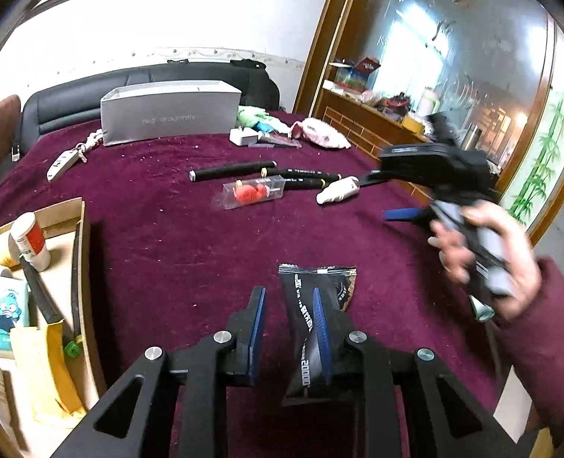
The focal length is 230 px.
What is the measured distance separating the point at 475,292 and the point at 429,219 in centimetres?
14.8

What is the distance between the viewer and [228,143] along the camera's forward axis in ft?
1.405

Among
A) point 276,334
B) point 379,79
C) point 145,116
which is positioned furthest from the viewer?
point 379,79

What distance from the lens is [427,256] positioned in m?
0.308

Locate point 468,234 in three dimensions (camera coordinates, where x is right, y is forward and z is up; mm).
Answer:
(165, 154, -3)

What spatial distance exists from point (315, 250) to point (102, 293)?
0.753 feet

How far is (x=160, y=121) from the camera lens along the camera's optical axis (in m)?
0.364

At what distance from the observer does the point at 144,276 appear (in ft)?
0.597

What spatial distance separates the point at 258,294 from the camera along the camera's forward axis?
108mm

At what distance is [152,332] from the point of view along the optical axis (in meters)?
0.147

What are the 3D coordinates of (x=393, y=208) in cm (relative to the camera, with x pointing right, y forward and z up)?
(20.9, 39.4, 4.0)

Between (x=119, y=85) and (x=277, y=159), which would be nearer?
(x=277, y=159)

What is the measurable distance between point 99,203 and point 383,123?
1.124 m

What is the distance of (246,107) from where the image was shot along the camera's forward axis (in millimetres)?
585

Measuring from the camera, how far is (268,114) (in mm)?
599

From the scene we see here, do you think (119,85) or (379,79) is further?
(379,79)

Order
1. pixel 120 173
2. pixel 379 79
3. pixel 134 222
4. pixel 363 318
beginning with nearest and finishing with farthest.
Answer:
pixel 363 318, pixel 134 222, pixel 120 173, pixel 379 79

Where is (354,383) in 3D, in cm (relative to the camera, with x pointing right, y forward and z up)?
(2.5, 6.4, -5.4)

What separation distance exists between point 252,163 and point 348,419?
0.354m

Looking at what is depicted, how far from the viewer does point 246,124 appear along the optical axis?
1.672 feet

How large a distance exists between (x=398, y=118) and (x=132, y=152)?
3.436 feet

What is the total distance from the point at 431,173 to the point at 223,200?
0.237 meters
